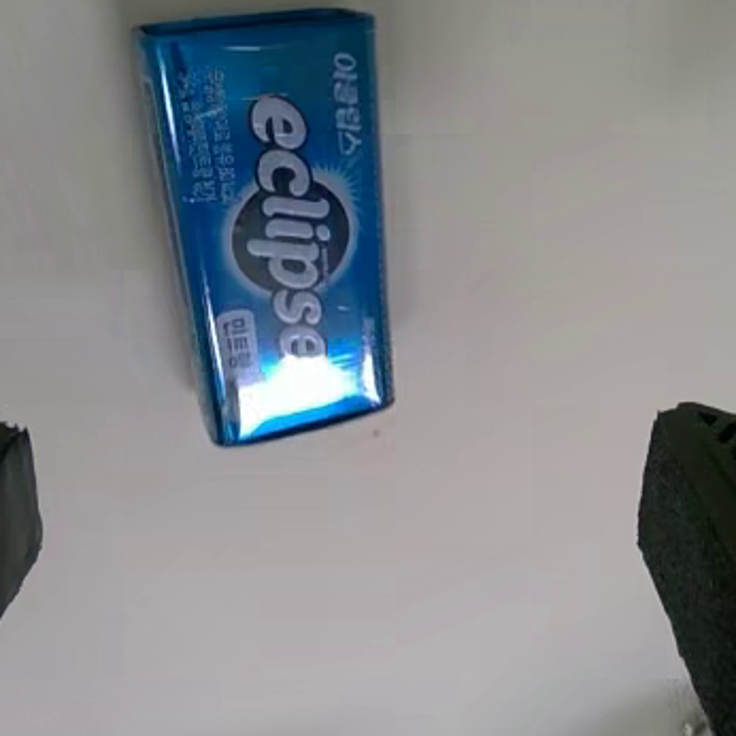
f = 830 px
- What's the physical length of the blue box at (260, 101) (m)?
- approximately 0.070 meters
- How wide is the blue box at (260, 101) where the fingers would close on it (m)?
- approximately 0.034 meters
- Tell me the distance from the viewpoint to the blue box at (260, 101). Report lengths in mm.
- approximately 122 millimeters
